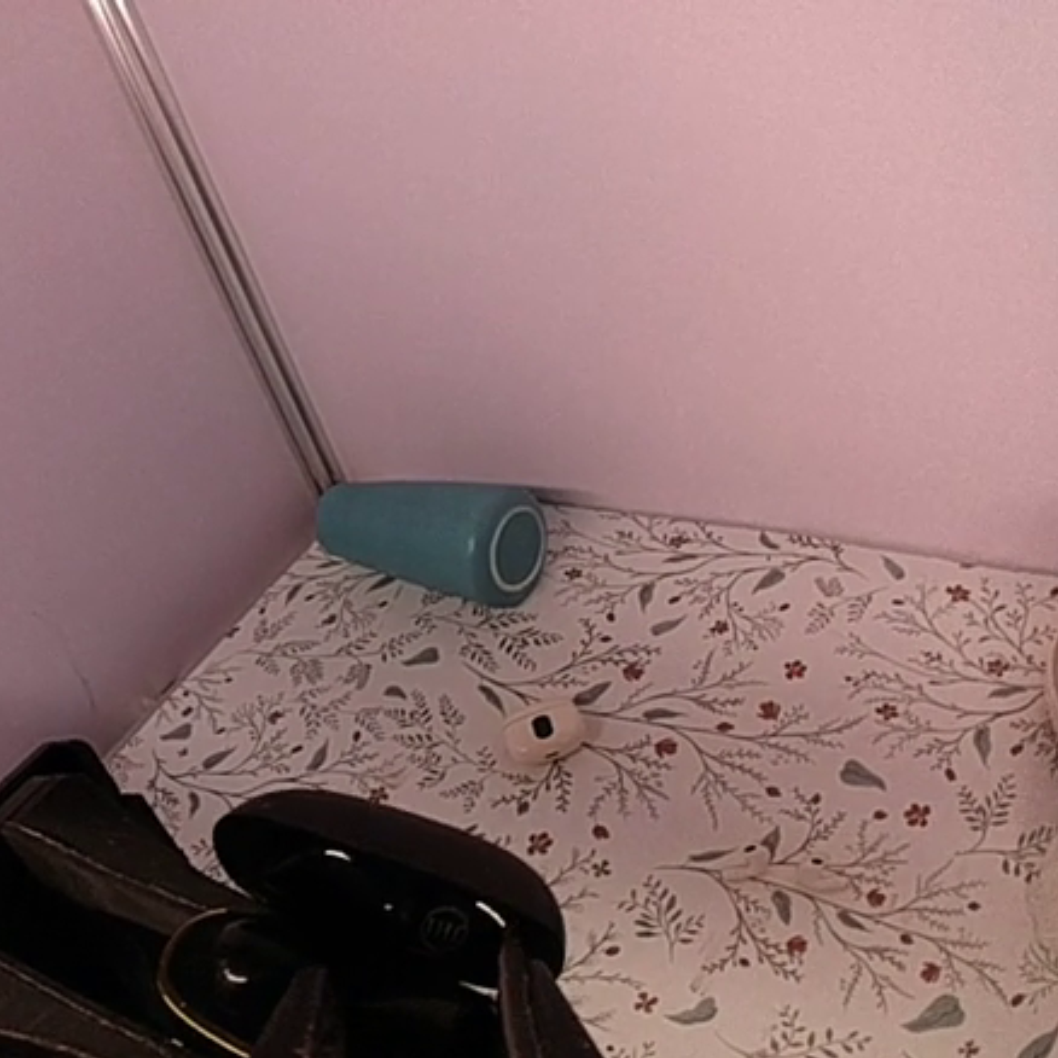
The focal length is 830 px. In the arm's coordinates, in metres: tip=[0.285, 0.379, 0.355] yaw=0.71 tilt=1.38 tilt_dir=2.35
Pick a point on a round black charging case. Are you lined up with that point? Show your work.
Round black charging case: pixel (387, 914)
Going straight down, the gripper lands at: (446, 1025)
Offset right in the image ≈ -0.005 m
Offset up in the image ≈ 0.015 m
Image right, in the arm's axes = (cos(yaw), sin(yaw)) = (cos(0.71), sin(0.71)) = (0.758, 0.652)
Image up, in the arm's axes = (-sin(yaw), cos(yaw)) = (-0.652, 0.758)
Move = offset right × image right + offset up × image up = -0.005 × (0.758, 0.652) + 0.015 × (-0.652, 0.758) = (-0.014, 0.008) m
Target = tip + move = (0.285, 0.379) + (-0.014, 0.008) = (0.271, 0.387) m
Distance to move = √((-0.014)² + 0.008²) = 0.016 m
Lined up (within 0.02 m)? 0.016 < 0.02, so yes
